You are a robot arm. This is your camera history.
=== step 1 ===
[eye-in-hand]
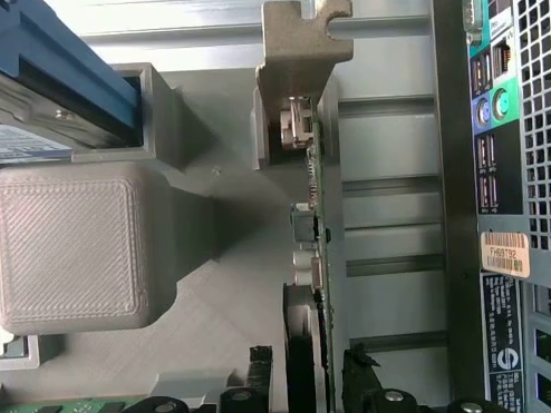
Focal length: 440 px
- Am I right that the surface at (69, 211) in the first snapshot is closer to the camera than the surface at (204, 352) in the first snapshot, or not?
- Yep.
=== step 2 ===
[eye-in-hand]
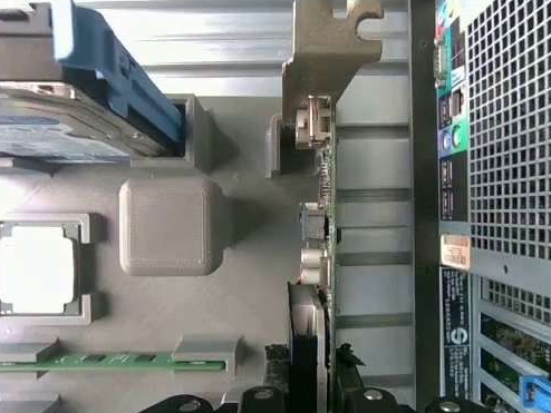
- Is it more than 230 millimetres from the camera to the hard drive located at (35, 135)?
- Nope.
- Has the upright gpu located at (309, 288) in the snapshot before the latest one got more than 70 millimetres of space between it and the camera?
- Yep.
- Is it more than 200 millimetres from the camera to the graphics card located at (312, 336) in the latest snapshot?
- Nope.
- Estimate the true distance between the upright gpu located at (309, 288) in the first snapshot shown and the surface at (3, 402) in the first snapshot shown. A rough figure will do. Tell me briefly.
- I get 169 millimetres.
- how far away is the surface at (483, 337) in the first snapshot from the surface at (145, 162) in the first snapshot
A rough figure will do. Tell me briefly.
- 173 millimetres
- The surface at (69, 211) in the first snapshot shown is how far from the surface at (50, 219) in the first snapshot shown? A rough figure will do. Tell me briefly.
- Around 3 millimetres, point to point.
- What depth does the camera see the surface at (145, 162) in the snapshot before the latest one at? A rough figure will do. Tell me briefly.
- I'd say 182 millimetres.
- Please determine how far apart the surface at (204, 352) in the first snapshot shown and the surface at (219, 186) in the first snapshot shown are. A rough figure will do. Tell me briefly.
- I'd say 82 millimetres.
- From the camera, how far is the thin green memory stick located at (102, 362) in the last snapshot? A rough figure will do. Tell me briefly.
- Maybe 248 millimetres.
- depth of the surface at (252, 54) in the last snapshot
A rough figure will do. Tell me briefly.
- It's roughly 278 millimetres from the lens.
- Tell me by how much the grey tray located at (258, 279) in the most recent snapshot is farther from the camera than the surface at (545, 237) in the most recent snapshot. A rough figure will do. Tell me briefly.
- Just about 110 millimetres.
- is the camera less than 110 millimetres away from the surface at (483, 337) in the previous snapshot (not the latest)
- Nope.
